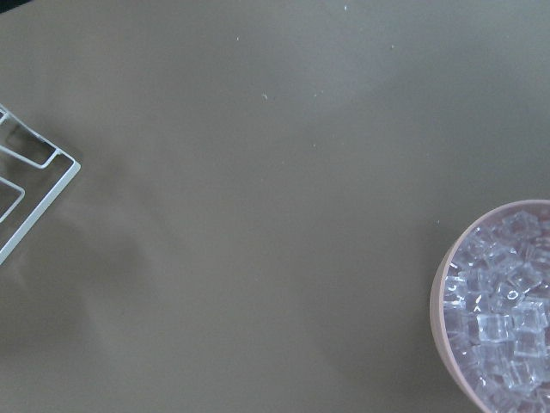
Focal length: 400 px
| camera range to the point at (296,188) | 0.448 m |
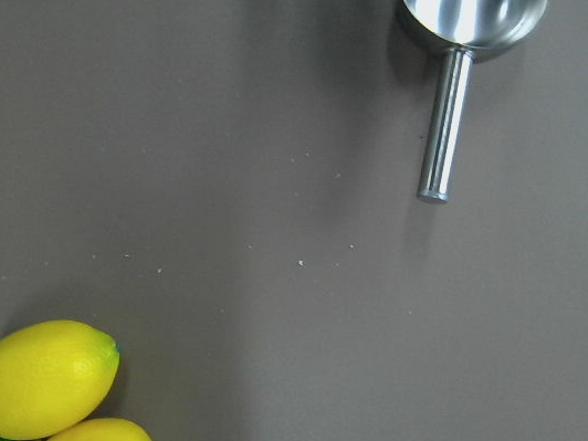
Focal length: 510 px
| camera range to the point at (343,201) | 0.354 m |
